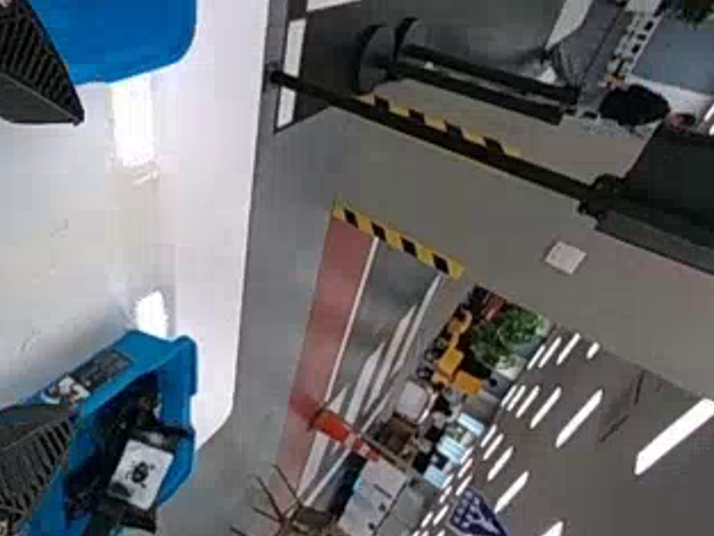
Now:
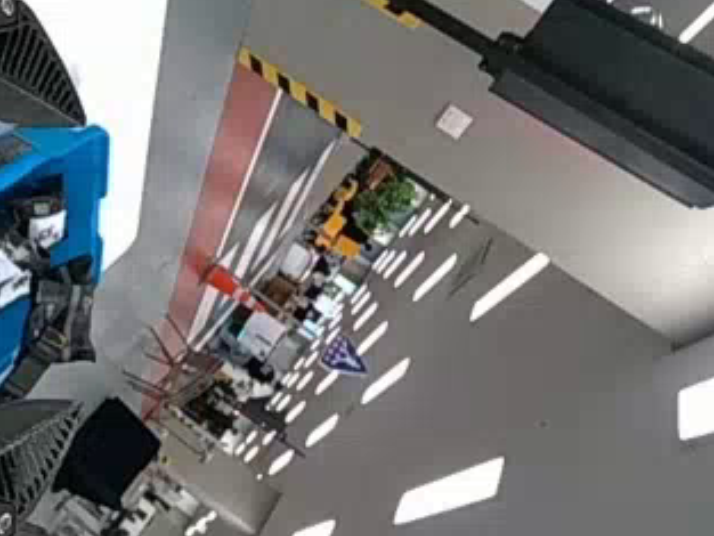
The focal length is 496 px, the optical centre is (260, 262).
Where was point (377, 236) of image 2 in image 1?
[502, 369]
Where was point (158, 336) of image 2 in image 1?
[267, 488]
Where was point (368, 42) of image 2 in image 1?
[459, 188]
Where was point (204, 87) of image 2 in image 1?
[302, 241]
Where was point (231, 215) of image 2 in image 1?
[337, 357]
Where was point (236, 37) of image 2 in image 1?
[329, 195]
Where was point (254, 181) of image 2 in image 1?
[359, 322]
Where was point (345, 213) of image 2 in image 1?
[462, 347]
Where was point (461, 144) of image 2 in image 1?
[576, 278]
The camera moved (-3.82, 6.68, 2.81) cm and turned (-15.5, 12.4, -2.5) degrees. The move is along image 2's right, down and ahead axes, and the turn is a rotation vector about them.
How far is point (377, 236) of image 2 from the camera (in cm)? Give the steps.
Same point in image 1: (502, 369)
Lens distortion: small
With the camera's turn undone = (502, 369) rotated by (15.5, -12.4, 2.5) degrees = (374, 237)
Parallax in x = 374 - 377 = -3 px, too small to triangulate
Depth ~ 1136.1 cm
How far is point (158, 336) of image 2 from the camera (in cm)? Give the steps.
Same point in image 1: (267, 488)
Lens distortion: small
With the camera's turn undone = (267, 488) rotated by (15.5, -12.4, 2.5) degrees = (155, 341)
Parallax in y = 341 - 336 = 5 px, too small to triangulate
Depth ~ 516.6 cm
